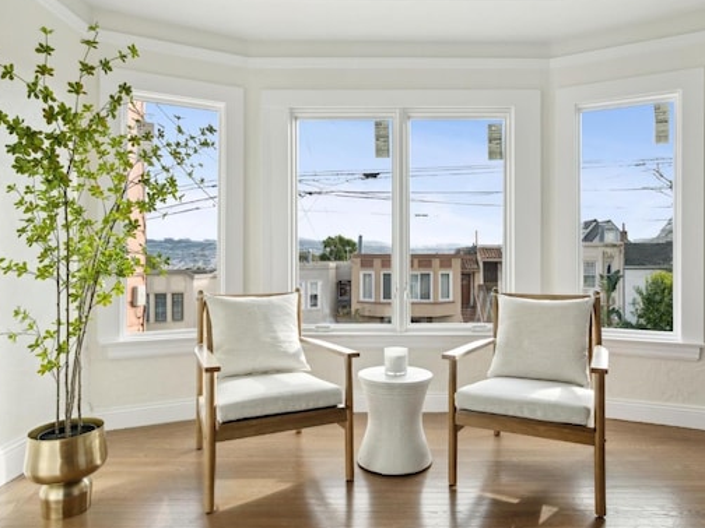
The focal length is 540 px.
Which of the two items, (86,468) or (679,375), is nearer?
(86,468)

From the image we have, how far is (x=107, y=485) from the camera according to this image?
8.67 feet

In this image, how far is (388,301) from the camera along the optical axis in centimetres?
377

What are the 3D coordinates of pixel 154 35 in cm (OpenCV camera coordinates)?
(-125, -145, 345)

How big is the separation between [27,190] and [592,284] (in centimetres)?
326

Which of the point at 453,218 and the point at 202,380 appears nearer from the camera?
the point at 202,380

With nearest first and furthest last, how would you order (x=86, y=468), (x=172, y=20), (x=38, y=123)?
(x=86, y=468)
(x=38, y=123)
(x=172, y=20)

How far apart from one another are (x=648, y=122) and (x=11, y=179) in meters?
3.70

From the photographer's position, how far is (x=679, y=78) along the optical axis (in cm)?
321

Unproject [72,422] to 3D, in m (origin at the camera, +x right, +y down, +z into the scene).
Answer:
(-1.24, 0.71, 2.48)

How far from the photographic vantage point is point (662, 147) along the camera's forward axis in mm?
3354

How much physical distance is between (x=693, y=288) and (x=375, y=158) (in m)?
2.20

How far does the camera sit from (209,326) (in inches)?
117

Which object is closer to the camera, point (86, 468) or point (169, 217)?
point (86, 468)

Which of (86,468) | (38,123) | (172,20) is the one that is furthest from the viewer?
(172,20)

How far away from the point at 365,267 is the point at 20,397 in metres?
2.11

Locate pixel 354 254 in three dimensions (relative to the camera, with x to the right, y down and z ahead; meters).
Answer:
(0.02, -0.07, 3.78)

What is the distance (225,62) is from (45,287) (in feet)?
5.90

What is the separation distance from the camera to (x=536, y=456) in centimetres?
286

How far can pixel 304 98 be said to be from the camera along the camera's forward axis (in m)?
3.64

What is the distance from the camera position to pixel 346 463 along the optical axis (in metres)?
2.59

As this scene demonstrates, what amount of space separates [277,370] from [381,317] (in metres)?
1.08

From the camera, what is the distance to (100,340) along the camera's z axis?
11.0ft
